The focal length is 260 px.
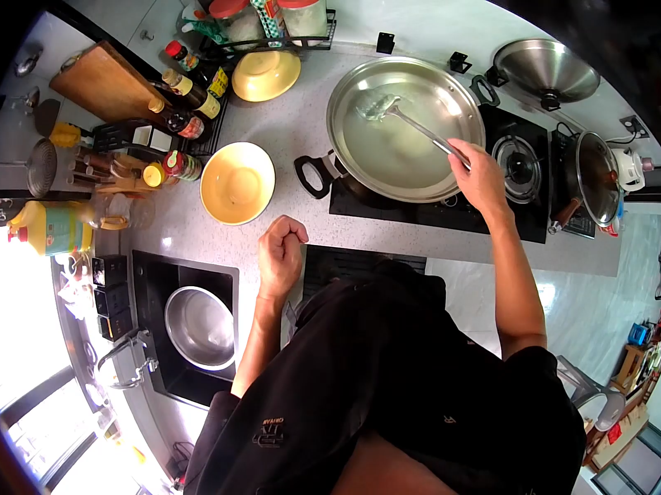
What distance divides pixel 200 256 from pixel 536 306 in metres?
0.817

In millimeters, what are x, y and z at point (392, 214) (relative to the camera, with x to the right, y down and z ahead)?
(213, -113, 857)

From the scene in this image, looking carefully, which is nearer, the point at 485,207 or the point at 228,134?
the point at 485,207

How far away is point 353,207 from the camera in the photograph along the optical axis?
2.680ft

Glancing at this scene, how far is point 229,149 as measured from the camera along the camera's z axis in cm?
62.0

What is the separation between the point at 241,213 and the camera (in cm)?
66.7

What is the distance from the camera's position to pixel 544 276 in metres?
1.487

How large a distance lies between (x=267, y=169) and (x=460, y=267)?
133.0 centimetres

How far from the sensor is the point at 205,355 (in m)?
0.884

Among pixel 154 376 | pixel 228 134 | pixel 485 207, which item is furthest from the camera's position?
pixel 154 376

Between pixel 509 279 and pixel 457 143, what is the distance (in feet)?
0.837

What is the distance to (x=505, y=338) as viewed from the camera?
1.123ft

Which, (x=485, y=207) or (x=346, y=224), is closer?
(x=485, y=207)

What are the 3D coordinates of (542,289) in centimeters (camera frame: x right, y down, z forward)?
(335.5, 66.8, 298.3)

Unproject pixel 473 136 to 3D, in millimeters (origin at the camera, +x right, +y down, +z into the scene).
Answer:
(334, -269, 497)

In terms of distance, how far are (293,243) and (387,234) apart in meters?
0.341

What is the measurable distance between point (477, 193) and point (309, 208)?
1.379 ft

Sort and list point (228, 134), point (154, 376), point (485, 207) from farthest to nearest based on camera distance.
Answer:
1. point (154, 376)
2. point (228, 134)
3. point (485, 207)

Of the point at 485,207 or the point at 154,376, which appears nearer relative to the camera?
the point at 485,207

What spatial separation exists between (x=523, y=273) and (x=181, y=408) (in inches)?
48.98

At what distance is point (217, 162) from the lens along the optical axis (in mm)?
604

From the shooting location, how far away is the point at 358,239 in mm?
664

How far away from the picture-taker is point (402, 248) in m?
0.664
